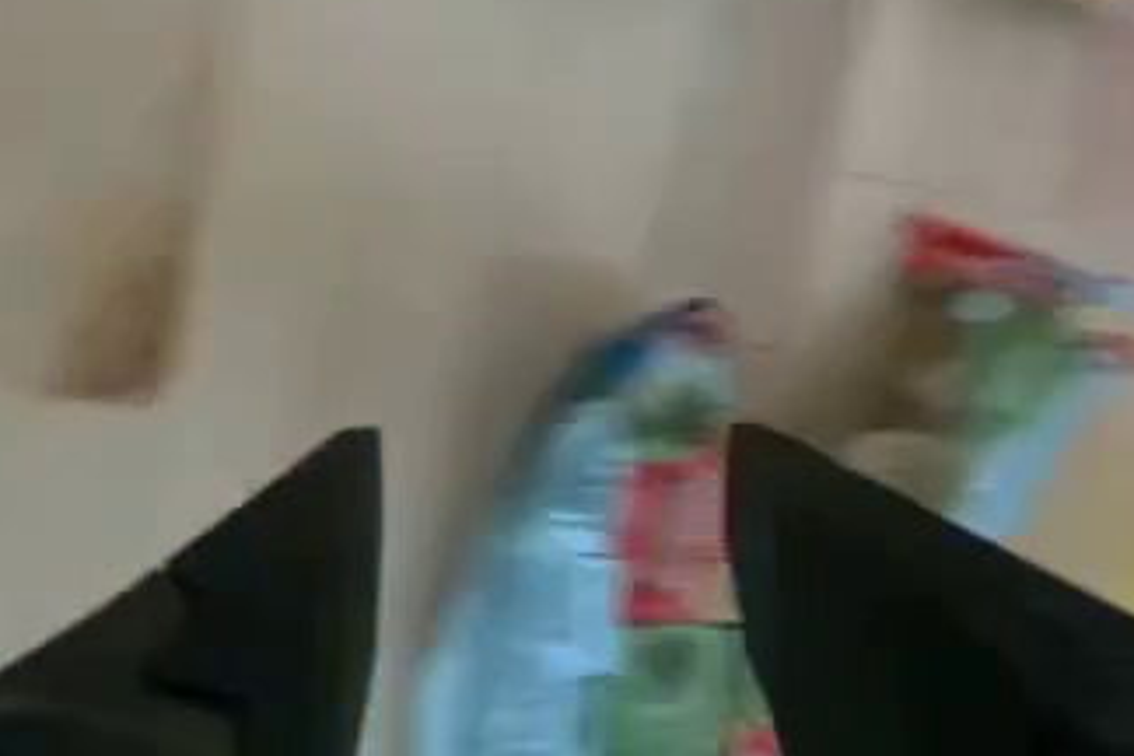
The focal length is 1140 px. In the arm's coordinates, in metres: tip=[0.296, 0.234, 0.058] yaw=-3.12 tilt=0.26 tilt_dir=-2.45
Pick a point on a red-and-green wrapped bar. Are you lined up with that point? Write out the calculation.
Red-and-green wrapped bar: pixel (621, 586)
Going straight down, the gripper lands at: (431, 323)
Offset right in the image ~ 0.023 m
Offset up in the image ~ -0.036 m
Image right, in the arm's axes = (cos(yaw), sin(yaw)) = (cos(-3.12), sin(-3.12)) = (-1.000, -0.022)
Image up, in the arm's axes = (-sin(yaw), cos(yaw)) = (0.022, -1.000)
Move = offset right * image right + offset up * image up = 0.023 * (-1.000, -0.022) + (-0.036) * (0.022, -1.000) = (-0.024, 0.035) m
Target = tip + move = (0.296, 0.234) + (-0.024, 0.035) = (0.272, 0.269) m
Length of the move = sqrt((-0.024)**2 + 0.035**2) = 0.042 m
Lined up (within 0.02 m)? 0.042 >= 0.02, so no
